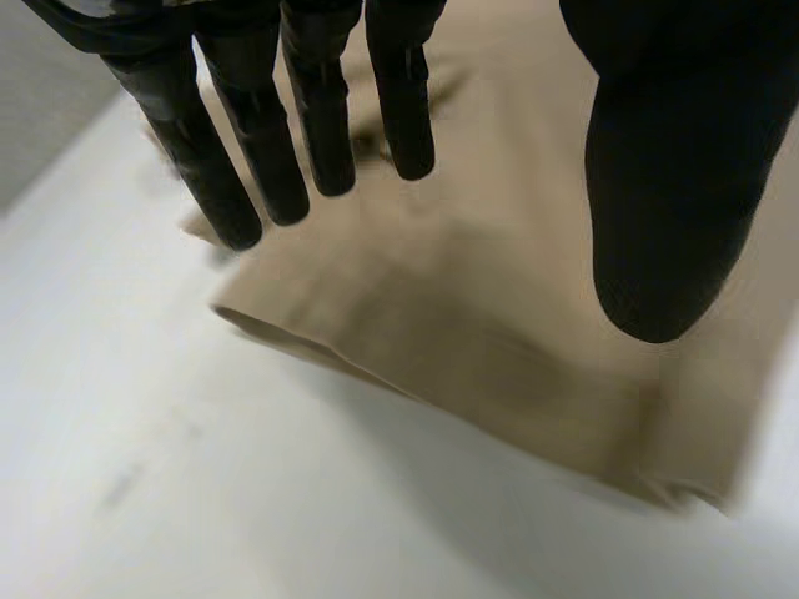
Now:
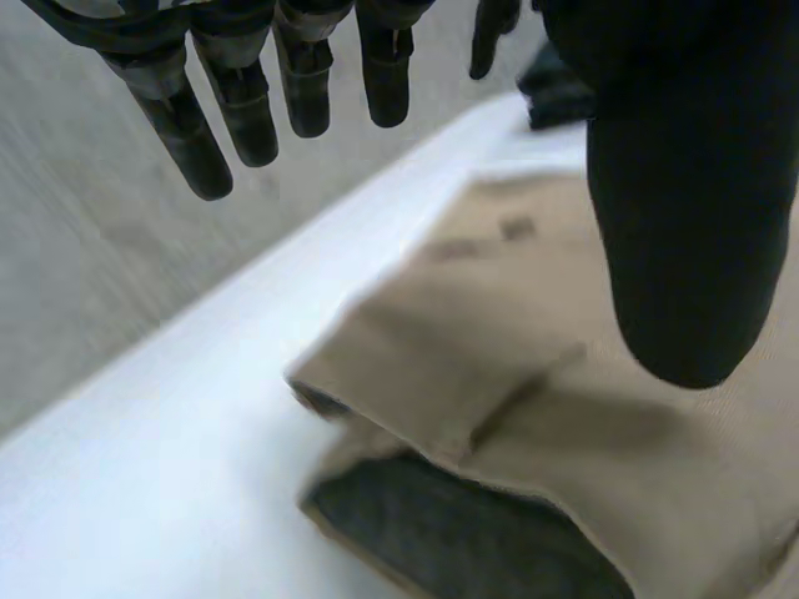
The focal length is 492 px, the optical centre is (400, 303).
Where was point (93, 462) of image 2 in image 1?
[124, 158]
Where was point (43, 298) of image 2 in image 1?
[27, 54]
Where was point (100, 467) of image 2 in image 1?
[131, 158]
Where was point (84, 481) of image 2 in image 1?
[123, 167]
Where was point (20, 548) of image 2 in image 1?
[99, 204]
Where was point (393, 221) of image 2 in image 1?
out of view
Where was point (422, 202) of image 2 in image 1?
out of view
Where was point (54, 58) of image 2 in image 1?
out of view
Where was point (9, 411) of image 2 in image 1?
[36, 155]
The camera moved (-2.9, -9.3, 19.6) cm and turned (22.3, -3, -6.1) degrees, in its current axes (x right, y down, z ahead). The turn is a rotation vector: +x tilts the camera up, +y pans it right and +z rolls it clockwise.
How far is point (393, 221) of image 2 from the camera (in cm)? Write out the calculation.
Match in image 1: out of view, so can't triangulate
Depth ≈ 52.0 cm
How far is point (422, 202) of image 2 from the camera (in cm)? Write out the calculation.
Match in image 1: out of view, so can't triangulate
Depth ≈ 52.9 cm
